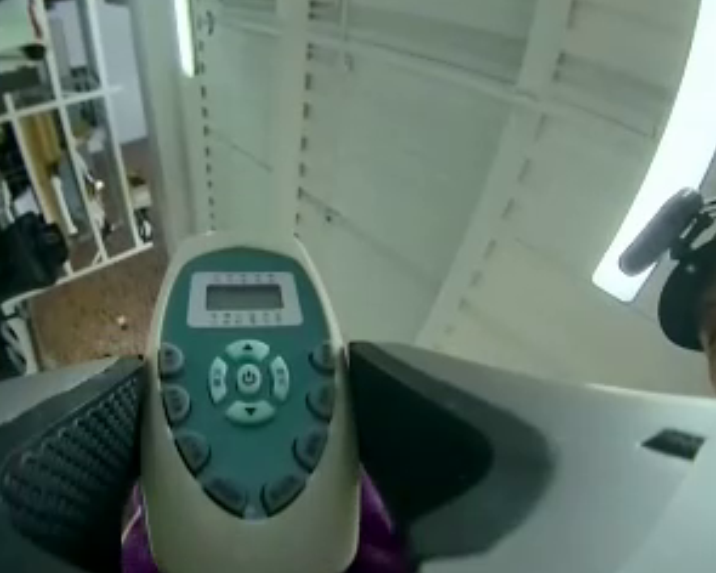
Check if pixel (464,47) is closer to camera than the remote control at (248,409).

no

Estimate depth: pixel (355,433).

roughly 0.10 m

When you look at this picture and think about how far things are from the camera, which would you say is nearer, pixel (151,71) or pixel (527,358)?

pixel (527,358)

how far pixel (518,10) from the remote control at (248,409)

roughly 1.88 m

